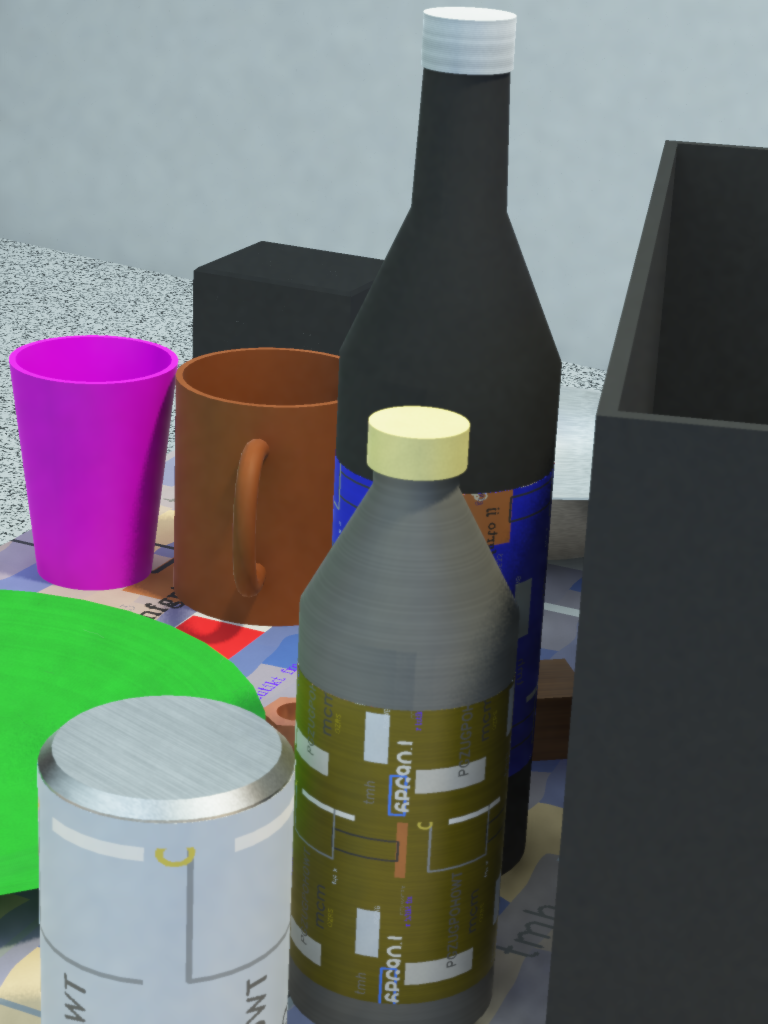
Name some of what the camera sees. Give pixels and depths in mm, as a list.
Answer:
- bottle (402,745): 639 mm
- mug (253,480): 920 mm

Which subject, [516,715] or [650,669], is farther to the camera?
[516,715]

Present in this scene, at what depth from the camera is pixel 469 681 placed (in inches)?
25.10

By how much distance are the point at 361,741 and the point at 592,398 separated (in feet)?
1.80

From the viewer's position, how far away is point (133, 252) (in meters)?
3.99

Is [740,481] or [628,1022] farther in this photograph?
[628,1022]

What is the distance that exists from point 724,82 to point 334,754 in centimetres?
275.8

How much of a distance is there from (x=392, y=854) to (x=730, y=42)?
2.75m

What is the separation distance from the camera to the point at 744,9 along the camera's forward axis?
10.525 feet

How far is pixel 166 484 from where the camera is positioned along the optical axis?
44.99 inches

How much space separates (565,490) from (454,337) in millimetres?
452

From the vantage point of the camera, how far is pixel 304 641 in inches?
25.65

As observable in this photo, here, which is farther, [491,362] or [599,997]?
[491,362]

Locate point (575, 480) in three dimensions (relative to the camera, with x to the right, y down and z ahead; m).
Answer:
(0.102, -0.017, 1.147)

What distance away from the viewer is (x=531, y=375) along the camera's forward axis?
710 mm

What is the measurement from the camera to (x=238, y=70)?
374.6 centimetres

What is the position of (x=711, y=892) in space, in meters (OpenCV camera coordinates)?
(0.093, 0.108, 0.613)

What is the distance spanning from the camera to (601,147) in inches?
133.90
